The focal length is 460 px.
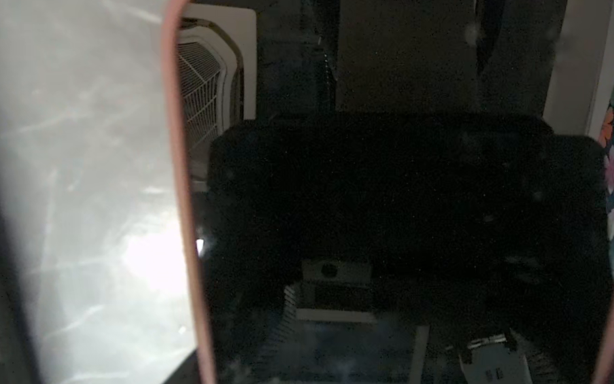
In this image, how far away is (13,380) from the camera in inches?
4.39

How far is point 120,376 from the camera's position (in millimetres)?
117

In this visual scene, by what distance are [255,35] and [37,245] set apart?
0.06 m

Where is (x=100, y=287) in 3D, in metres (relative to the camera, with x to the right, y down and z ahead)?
(-0.040, 0.017, 0.106)

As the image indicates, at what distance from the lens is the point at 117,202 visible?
96mm

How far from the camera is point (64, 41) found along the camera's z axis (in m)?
0.08

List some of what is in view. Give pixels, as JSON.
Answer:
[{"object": "pink-cased phone", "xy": [406, 207]}]

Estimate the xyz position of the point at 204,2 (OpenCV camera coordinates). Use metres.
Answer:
(-0.015, -0.027, 0.068)

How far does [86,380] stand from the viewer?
119 mm

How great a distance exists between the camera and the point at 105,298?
10.7cm

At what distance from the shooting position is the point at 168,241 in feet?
0.32

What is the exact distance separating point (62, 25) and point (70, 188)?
2.9cm

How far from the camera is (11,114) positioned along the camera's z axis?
0.299ft

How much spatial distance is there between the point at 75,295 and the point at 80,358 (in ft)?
0.05
